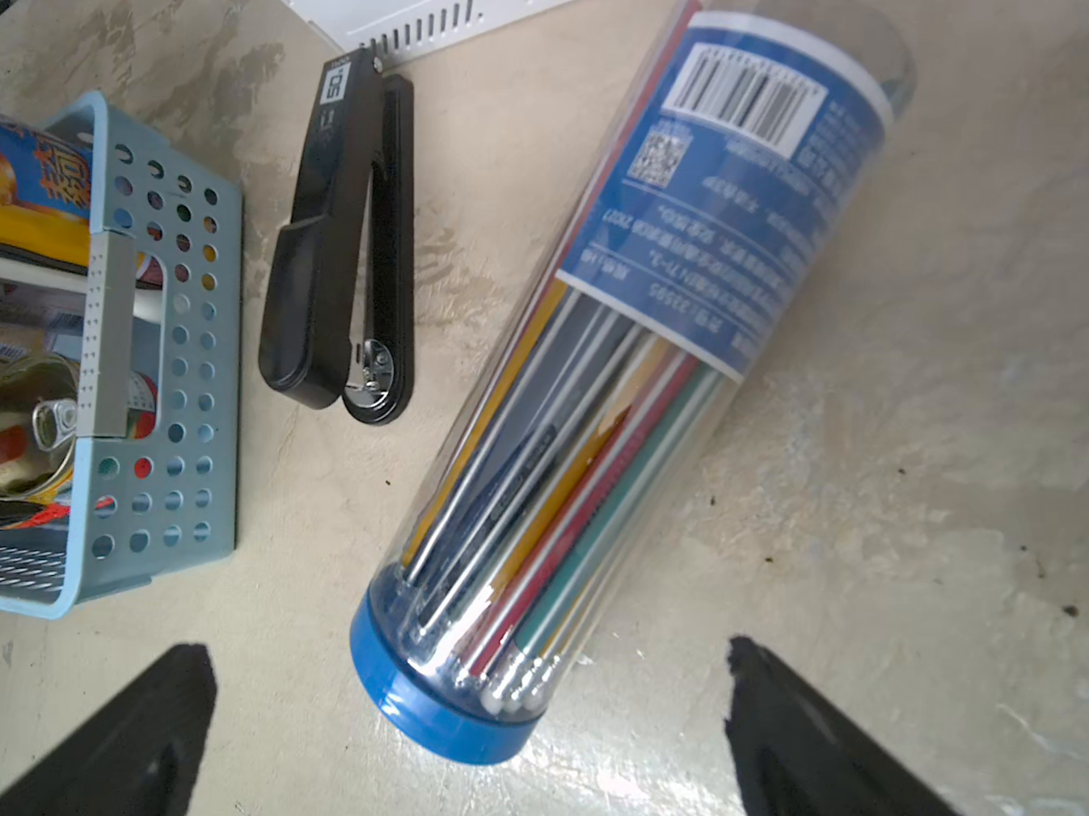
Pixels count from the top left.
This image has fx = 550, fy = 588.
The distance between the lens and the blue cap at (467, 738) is 151 millimeters.
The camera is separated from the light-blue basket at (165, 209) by 266 millimeters.
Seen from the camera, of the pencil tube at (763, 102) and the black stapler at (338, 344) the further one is the black stapler.
